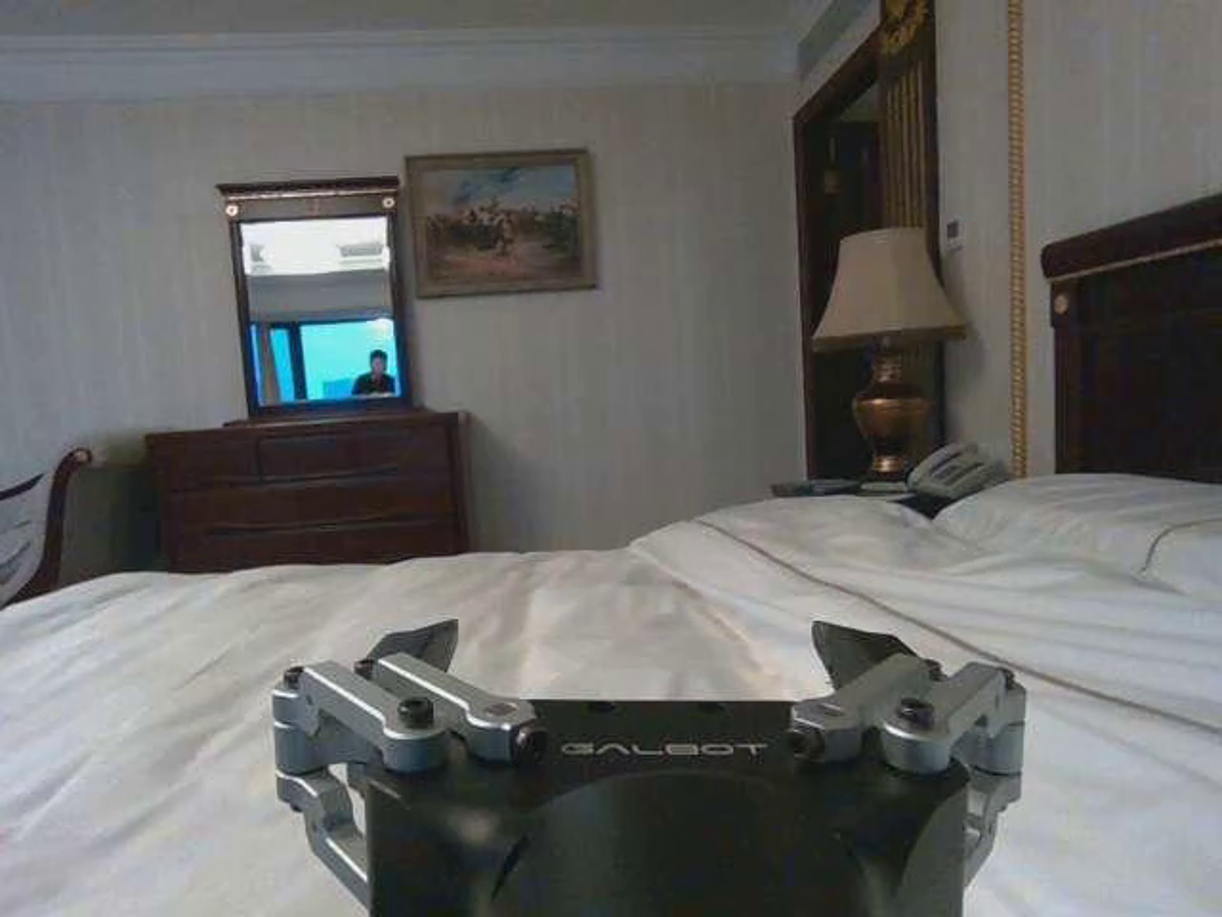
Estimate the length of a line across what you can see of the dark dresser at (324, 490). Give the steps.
True size ≈ 113.1 cm
Edge pixels: (158, 499), (463, 483)
Size in pixels = √((463 − 158)² + (499 − 483)²) = 305 px
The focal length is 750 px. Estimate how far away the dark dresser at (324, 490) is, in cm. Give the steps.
Distance = focal length × true size ÷ size in pixels = 750 × 113.1 ÷ 305 = 278.1 cm
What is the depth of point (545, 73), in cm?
324.0
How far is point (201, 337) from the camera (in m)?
3.18
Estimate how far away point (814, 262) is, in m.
3.29
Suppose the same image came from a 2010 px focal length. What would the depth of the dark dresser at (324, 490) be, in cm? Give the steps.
Distance = focal length × true size ÷ size in pixels = 2010 × 113.1 ÷ 305 = 745.3 cm
